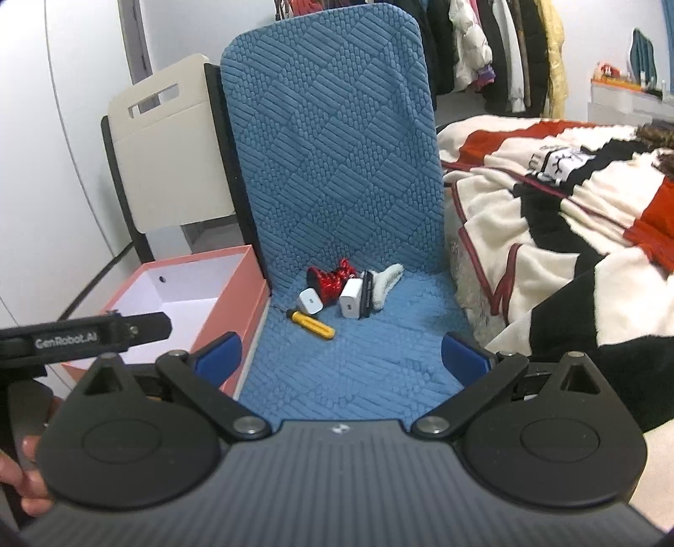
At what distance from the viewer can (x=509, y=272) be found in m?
0.326

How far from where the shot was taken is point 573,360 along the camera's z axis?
0.239ft

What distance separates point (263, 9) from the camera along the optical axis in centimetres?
118.7

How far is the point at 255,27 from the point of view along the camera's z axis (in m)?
1.245

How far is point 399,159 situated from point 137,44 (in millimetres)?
1981

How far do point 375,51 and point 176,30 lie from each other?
66.29 inches

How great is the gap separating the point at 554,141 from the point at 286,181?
1.782ft

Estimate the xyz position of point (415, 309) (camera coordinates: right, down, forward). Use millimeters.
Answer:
(128, 79, 538)

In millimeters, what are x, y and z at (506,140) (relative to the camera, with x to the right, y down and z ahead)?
(320, -241, 518)

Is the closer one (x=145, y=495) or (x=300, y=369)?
(x=145, y=495)

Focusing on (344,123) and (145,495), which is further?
(344,123)

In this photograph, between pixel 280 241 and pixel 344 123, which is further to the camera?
pixel 280 241

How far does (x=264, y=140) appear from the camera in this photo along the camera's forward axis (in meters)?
0.520

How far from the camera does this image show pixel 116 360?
0.071 m

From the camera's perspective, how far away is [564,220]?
1.057 ft

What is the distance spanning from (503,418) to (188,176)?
663 mm

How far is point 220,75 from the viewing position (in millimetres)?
486

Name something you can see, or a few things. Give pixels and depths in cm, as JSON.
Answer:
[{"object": "rack", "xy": [497, 51], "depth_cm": 103.2}]
